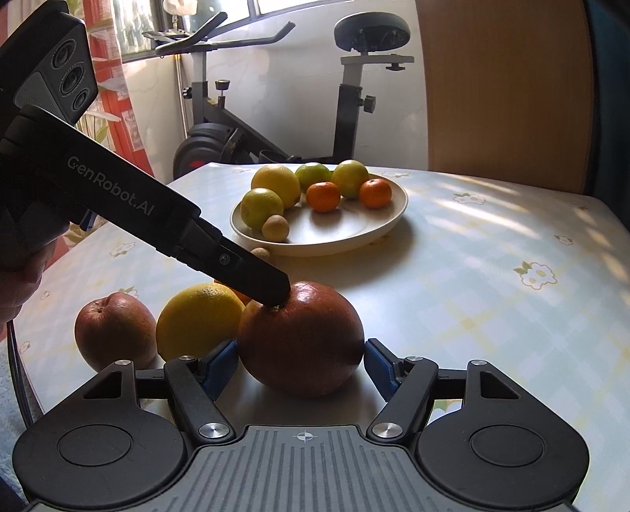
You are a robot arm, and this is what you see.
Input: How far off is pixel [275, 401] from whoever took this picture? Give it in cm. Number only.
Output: 16.1
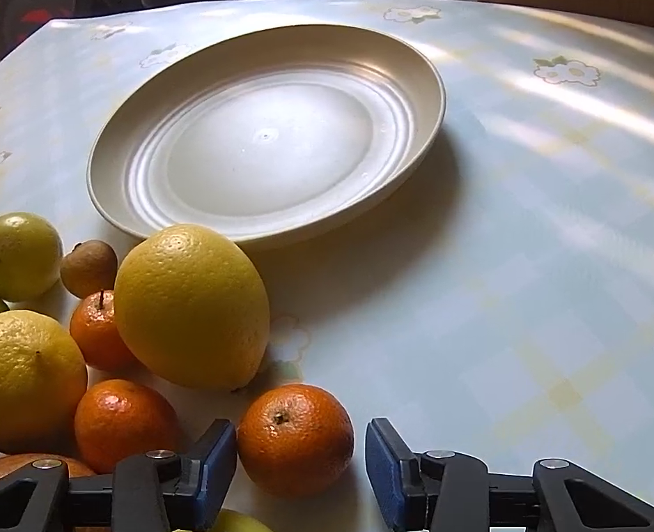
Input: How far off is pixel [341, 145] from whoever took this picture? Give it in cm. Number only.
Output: 27.3
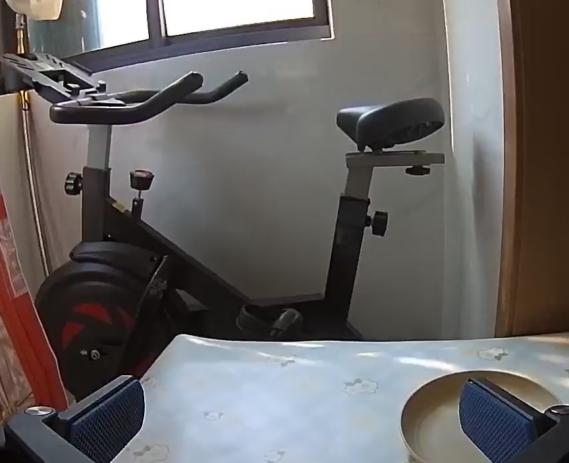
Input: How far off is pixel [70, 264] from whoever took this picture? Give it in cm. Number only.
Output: 112.8
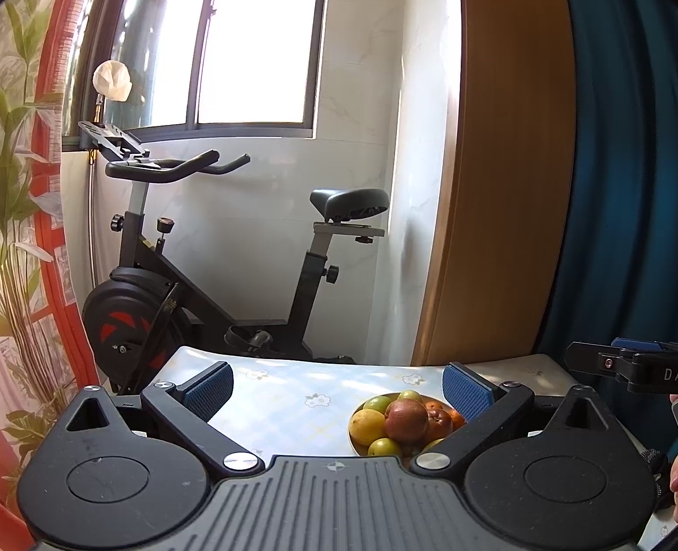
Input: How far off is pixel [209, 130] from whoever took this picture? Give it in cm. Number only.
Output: 112.4
